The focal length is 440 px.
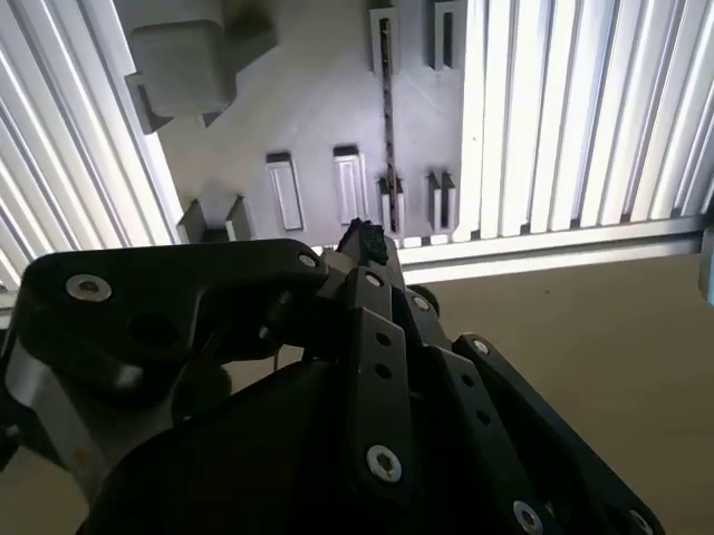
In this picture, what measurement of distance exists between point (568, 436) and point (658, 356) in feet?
3.839

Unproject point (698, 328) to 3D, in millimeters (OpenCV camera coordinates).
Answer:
(751, 135, 956)

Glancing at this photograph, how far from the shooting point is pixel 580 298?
131.5 cm

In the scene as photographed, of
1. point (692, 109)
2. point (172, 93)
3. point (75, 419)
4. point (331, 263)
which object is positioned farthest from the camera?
point (692, 109)

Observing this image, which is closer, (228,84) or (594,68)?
(228,84)

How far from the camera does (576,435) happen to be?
0.093 metres

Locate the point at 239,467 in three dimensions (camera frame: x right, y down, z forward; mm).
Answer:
(-16, 28, 61)

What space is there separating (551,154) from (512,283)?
42.36 inches

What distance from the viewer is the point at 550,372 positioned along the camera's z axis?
142.4 centimetres

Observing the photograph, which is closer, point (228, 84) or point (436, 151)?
point (228, 84)

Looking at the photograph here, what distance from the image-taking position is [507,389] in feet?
0.332

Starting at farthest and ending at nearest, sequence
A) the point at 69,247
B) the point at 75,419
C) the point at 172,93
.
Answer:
the point at 69,247, the point at 172,93, the point at 75,419

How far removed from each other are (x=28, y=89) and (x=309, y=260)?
0.290 m

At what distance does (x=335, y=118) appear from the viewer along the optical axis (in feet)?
0.963

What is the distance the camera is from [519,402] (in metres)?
0.098

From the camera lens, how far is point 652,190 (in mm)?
335

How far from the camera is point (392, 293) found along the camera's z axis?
125mm

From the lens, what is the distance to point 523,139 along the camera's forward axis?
0.313 metres

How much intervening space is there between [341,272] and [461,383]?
0.048 metres

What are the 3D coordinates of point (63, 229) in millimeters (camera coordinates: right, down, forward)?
(-228, -29, 341)

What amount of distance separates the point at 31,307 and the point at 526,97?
0.308 metres

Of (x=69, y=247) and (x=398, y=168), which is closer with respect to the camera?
(x=398, y=168)

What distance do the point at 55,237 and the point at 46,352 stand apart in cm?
34.3
